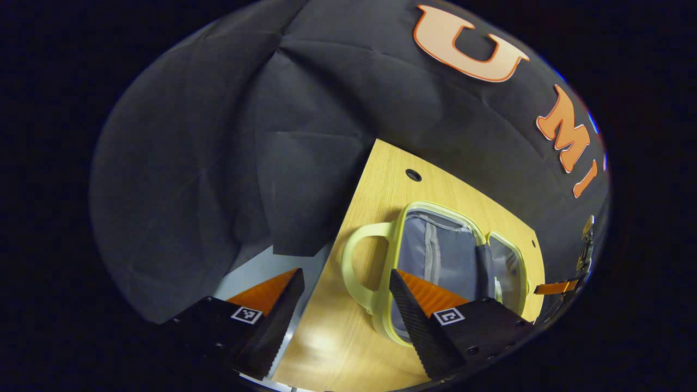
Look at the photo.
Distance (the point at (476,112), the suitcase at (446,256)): 449 millimeters
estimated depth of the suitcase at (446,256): 273 millimeters
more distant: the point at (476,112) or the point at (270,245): The point at (270,245)
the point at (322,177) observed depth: 653 millimeters
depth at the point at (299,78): 368 millimeters
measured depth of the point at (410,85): 356 millimeters
